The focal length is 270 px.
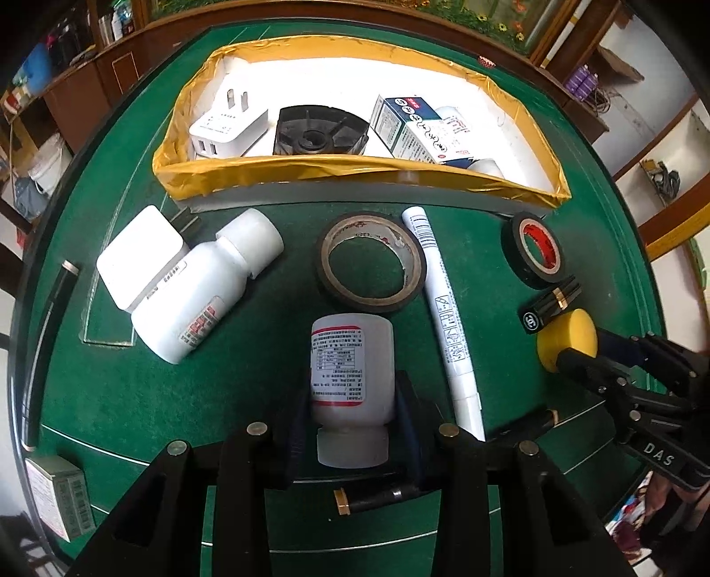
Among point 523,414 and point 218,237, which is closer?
point 218,237

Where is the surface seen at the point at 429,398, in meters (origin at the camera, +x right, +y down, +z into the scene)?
(0.040, 0.047, 0.128)

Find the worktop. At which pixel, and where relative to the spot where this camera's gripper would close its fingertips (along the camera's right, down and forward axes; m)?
[488,249], offset (0.094, -0.073, 0.034)

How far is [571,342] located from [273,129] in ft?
0.793

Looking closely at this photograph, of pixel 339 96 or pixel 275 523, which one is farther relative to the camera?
pixel 339 96

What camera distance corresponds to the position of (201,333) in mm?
100

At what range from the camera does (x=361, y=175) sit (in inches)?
4.94

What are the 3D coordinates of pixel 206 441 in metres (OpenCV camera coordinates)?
(-0.067, 0.064, 0.102)

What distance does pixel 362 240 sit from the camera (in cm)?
14.4

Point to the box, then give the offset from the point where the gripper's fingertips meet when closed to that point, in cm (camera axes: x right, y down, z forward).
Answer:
(355,171), offset (0.3, -9.7, -1.5)

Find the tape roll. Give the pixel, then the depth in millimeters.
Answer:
(372, 262), 141 millimeters

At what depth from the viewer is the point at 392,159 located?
0.374ft

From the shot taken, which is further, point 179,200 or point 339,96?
point 339,96

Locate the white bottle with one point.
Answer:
[353, 377]

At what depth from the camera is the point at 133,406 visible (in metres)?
0.099

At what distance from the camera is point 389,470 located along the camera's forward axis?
0.113m

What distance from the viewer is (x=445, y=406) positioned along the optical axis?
128 millimetres

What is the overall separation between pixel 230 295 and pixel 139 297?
4.5 cm

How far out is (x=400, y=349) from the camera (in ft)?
0.435

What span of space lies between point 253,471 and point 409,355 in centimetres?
9.4

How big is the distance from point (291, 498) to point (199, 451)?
58mm
